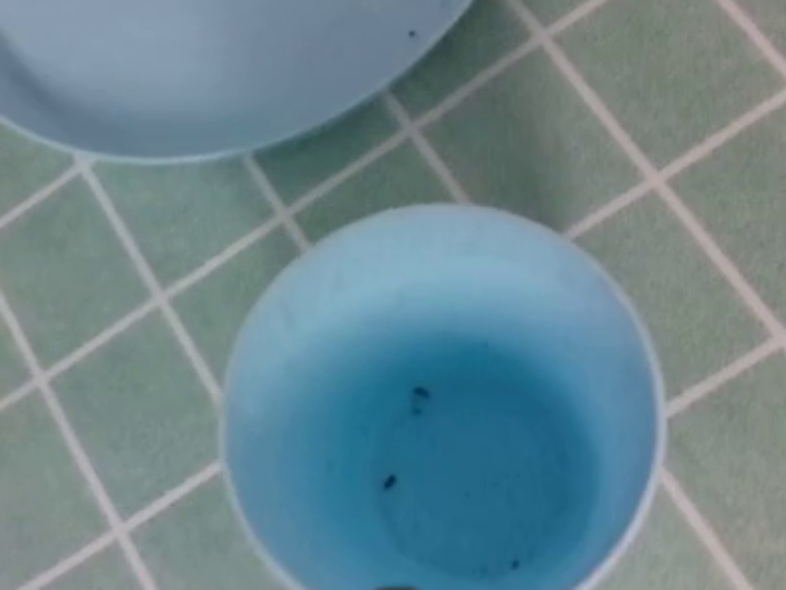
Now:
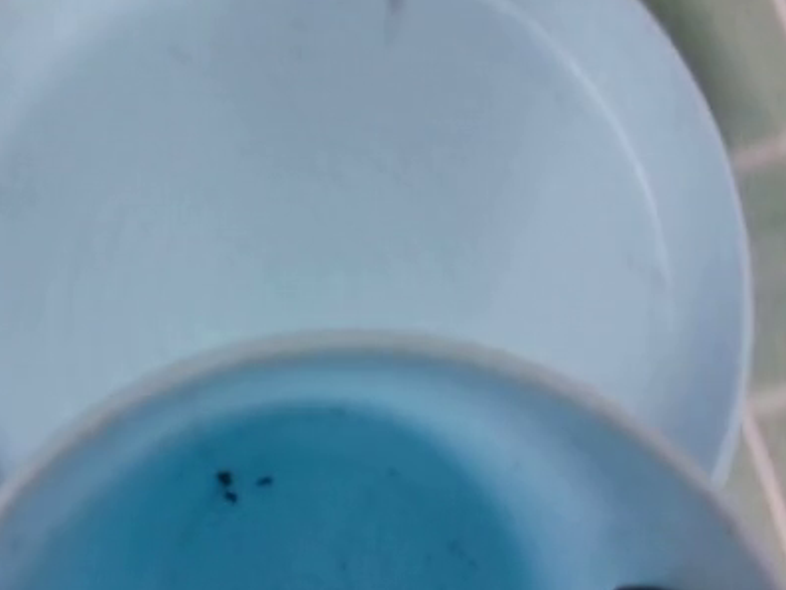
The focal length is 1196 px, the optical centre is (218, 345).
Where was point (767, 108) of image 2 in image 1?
out of view
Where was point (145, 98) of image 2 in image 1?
out of view
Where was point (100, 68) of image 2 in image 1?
out of view
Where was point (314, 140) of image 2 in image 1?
out of view
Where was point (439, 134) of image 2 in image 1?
out of view
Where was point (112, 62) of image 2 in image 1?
out of view
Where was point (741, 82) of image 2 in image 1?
out of view
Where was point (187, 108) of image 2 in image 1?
out of view
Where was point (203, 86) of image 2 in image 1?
out of view
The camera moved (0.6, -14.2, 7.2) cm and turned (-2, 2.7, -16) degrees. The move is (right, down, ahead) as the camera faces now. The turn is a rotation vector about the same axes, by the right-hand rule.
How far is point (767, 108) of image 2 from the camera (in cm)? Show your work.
Match in image 1: out of view, so can't triangulate
Estimated depth ≈ 28.3 cm
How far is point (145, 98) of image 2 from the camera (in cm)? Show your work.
Match in image 1: out of view, so can't triangulate
Estimated depth ≈ 29.8 cm
